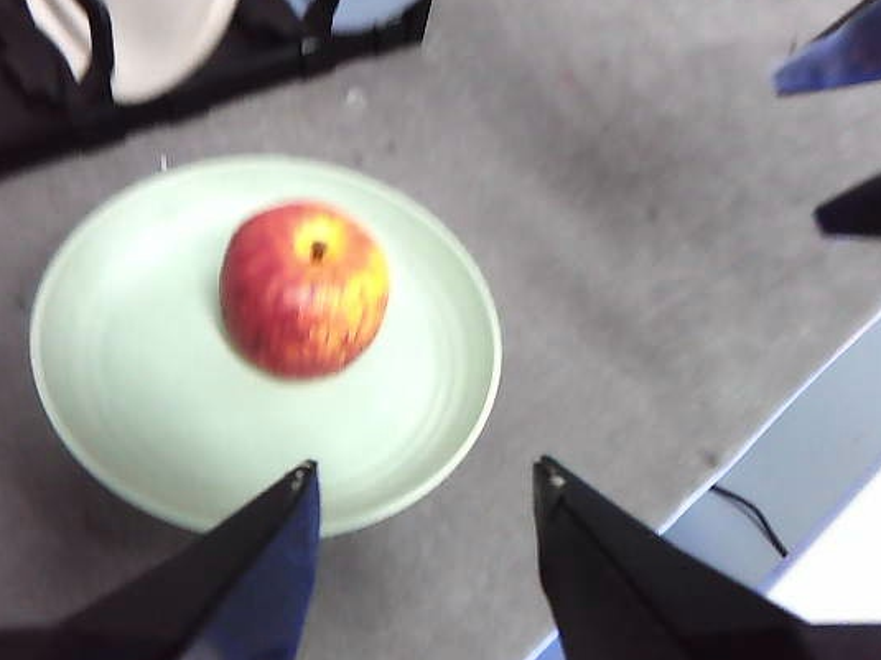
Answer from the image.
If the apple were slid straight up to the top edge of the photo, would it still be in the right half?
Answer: no
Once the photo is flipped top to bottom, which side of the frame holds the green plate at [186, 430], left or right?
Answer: left
